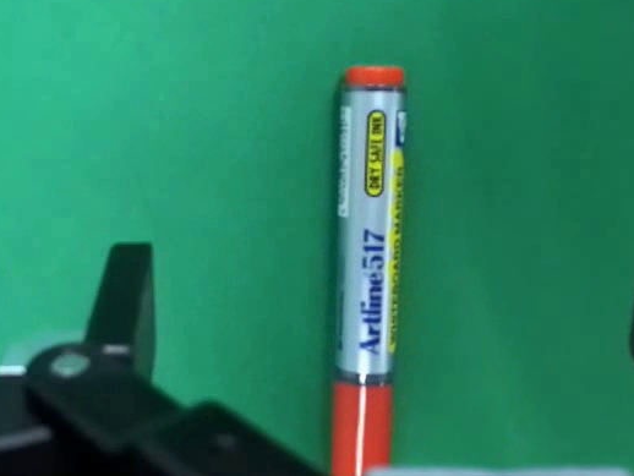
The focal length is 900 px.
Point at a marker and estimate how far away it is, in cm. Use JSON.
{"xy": [371, 115], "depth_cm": 25.4}
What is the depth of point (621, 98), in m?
0.275
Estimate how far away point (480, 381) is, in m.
0.278
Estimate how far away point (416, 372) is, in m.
0.277
